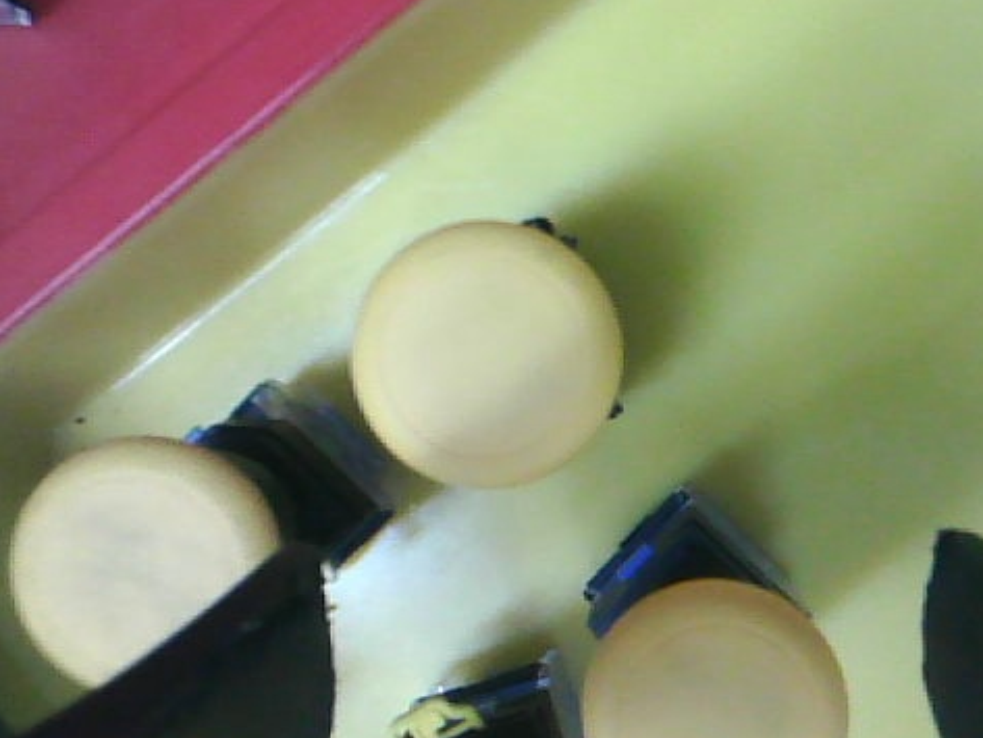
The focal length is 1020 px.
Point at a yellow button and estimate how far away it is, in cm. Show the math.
Pixel: (715, 689)
Edge pixels: (585, 710), (846, 710)
Apparent size = 846 - 585 = 261 px
Actual size ≈ 3.7 cm
Distance from the camera = focal length * actual size / apparent size = 1020 * 3.7 / 261 = 14.5 cm
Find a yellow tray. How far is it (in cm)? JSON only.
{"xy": [913, 152], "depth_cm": 21.5}
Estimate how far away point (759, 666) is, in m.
0.14
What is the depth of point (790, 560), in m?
0.22
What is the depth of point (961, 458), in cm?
21.6
